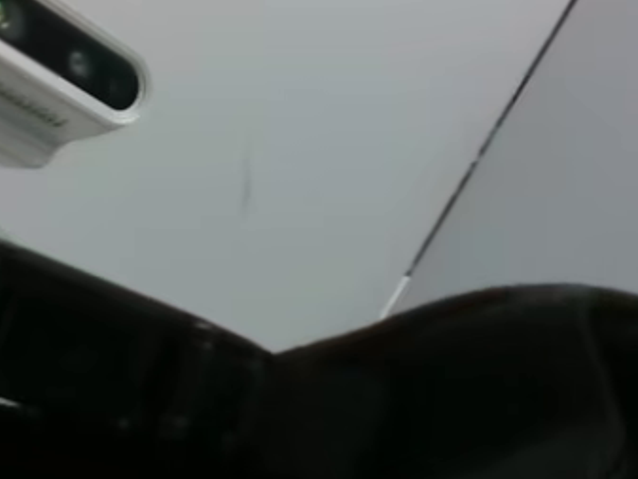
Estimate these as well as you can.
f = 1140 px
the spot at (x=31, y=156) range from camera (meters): 0.32
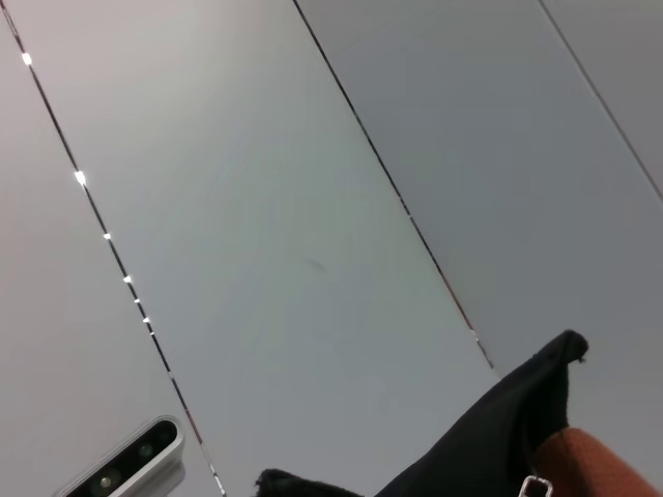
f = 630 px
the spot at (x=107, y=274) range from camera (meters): 0.79
